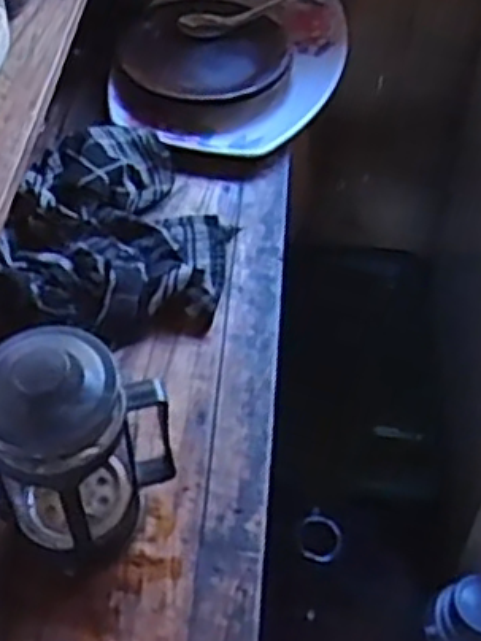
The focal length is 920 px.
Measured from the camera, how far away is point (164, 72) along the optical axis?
98.6cm

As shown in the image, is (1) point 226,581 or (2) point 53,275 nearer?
(1) point 226,581

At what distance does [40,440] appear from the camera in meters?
0.534

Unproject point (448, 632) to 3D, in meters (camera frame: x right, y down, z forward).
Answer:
(0.251, 0.376, 1.206)

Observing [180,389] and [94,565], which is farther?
[180,389]

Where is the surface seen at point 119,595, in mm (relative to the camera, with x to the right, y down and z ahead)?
(-83, 184, 648)

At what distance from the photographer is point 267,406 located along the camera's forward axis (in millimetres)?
745

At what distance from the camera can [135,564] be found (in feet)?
2.173

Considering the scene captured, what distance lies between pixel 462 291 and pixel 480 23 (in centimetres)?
46.5

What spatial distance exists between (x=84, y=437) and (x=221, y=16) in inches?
25.51

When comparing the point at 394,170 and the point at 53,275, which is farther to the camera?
the point at 394,170

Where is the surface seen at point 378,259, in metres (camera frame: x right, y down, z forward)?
(0.242, -0.110, 1.636)

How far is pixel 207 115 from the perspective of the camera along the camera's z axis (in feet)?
3.087

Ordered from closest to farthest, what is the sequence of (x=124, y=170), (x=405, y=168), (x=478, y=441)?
(x=124, y=170), (x=478, y=441), (x=405, y=168)

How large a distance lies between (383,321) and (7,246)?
0.871 m

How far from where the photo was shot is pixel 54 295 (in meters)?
0.751

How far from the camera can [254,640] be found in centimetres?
64.2

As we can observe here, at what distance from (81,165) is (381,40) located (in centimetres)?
67.9

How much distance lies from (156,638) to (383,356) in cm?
90.3

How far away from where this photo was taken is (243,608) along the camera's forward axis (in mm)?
651

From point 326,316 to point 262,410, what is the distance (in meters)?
0.793

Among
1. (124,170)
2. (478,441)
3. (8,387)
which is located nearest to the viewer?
(8,387)

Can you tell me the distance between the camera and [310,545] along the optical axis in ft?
3.768
